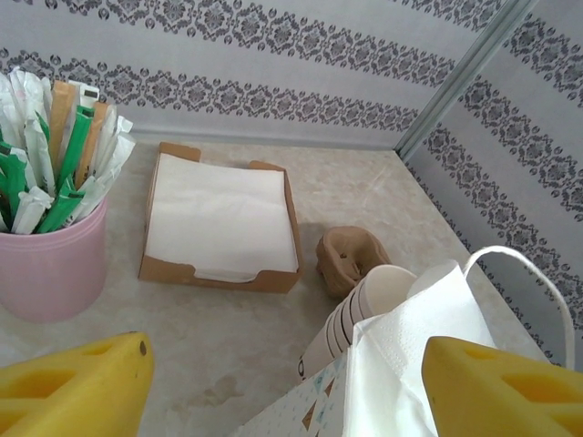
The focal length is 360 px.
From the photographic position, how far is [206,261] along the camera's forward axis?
0.45 m

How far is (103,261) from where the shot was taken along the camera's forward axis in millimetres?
394

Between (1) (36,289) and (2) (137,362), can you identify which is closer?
(2) (137,362)

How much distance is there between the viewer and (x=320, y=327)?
50.6cm

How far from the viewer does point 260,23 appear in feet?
1.86

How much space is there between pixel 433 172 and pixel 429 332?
0.82 meters

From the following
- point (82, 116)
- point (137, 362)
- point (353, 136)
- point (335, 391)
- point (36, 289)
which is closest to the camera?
point (137, 362)

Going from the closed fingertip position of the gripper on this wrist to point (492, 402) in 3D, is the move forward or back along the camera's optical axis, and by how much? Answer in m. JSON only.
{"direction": "back", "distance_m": 0.030}

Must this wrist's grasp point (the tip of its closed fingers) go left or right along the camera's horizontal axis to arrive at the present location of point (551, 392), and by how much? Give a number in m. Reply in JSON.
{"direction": "right", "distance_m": 0.051}

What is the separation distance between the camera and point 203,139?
0.68 metres

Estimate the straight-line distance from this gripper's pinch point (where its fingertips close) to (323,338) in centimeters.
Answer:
30.1

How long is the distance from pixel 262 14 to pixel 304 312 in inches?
18.22

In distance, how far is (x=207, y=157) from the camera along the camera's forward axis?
0.64 m

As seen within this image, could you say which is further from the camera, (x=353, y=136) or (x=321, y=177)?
(x=353, y=136)

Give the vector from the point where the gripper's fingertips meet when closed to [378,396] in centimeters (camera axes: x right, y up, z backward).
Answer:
(4.0, -4.2, -6.2)

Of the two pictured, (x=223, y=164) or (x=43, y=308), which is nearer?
(x=43, y=308)

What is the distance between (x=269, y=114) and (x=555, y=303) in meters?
0.67

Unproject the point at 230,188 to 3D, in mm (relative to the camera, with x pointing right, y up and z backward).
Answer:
(-84, 50, -548)

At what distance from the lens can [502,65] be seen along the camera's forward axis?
0.74 m

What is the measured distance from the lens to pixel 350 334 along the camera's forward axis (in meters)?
0.33

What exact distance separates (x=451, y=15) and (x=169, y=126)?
0.58 meters

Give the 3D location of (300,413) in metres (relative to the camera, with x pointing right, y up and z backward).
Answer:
(0.009, -0.112, -0.207)

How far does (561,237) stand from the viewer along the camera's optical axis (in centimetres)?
67.0

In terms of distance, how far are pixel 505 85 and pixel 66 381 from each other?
2.937 feet

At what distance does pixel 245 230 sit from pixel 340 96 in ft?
1.35

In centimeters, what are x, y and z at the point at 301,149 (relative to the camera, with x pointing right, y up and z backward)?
(3.3, 15.3, -76.5)

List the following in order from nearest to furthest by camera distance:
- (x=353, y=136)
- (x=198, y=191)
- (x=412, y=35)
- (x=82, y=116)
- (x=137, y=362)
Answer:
(x=137, y=362) < (x=82, y=116) < (x=198, y=191) < (x=412, y=35) < (x=353, y=136)
